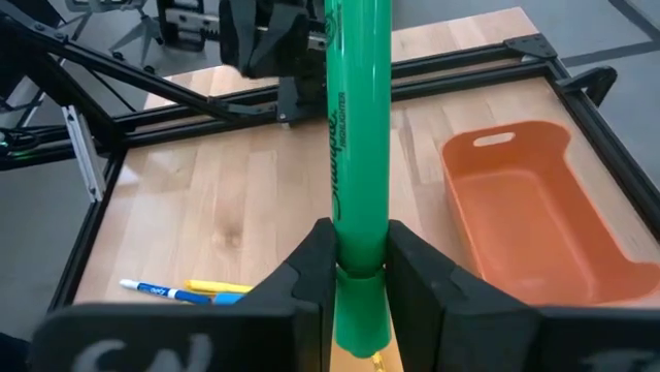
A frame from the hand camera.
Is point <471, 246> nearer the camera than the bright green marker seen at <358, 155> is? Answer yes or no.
No.
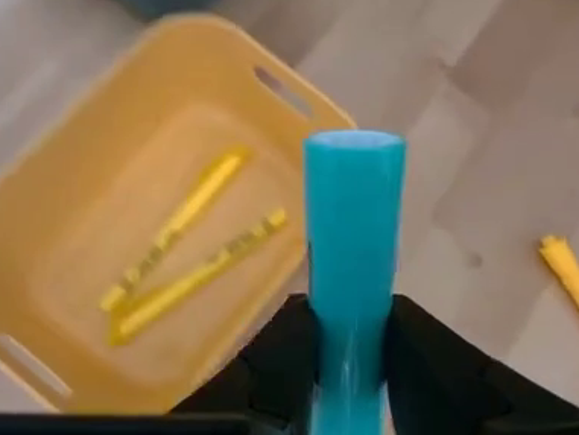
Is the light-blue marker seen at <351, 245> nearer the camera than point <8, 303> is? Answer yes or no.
Yes.
